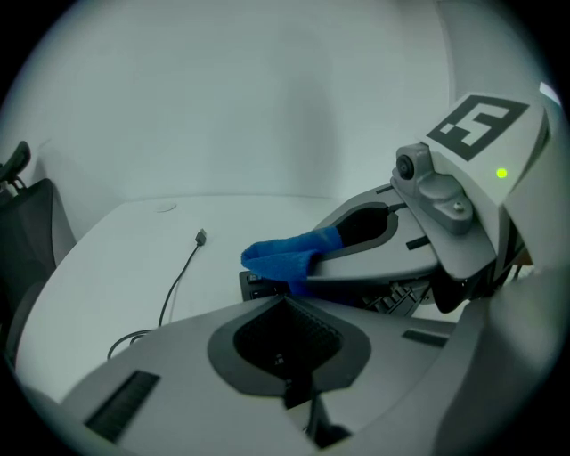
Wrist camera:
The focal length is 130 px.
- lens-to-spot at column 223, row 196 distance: 40.2cm
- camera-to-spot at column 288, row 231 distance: 28.0cm
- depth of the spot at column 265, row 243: 11.2cm
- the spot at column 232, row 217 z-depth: 29.3cm
